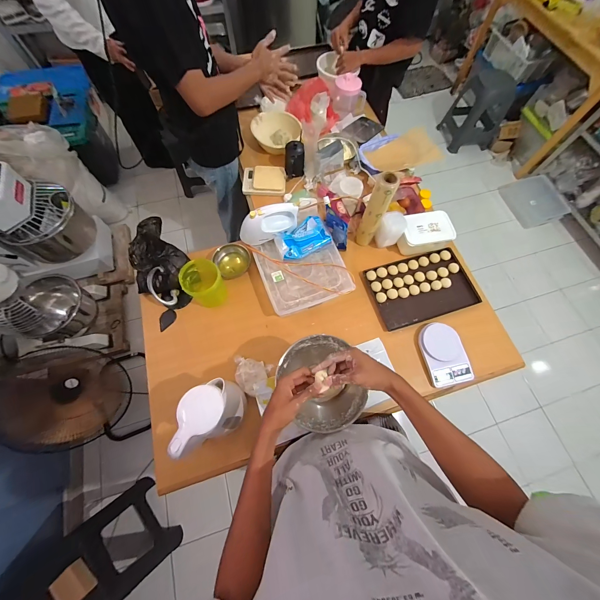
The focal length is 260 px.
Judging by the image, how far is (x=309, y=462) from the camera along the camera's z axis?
48.0 centimetres

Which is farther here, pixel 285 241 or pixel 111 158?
pixel 111 158

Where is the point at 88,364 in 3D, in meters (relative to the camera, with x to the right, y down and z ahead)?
(-1.101, 0.336, 1.386)

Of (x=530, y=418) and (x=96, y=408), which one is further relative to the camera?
(x=530, y=418)

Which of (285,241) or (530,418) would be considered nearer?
(285,241)

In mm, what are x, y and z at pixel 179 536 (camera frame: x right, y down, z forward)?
(-579, 1137, 1284)

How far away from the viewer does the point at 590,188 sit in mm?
1794

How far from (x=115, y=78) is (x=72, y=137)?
17.22 inches

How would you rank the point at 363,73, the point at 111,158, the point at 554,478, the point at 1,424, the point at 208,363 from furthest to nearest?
the point at 111,158
the point at 554,478
the point at 363,73
the point at 1,424
the point at 208,363

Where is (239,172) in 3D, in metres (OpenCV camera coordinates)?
(-0.266, -0.562, 1.145)

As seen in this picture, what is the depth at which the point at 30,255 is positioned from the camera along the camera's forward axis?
1.312 m

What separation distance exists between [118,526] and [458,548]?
1679 mm

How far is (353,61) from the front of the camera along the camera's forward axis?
1261 millimetres

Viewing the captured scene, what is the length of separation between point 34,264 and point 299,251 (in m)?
1.390

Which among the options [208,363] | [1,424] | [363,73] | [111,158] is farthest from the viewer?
[111,158]

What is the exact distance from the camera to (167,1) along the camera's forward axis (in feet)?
2.182

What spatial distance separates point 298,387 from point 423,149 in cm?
110.9

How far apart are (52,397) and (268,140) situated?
144.5 centimetres

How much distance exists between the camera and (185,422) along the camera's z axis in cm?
59.9

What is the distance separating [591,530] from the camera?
0.264 metres

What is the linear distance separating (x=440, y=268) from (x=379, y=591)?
94.6 centimetres

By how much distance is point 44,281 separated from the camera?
1.329 m

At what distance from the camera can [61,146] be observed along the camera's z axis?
1.383m
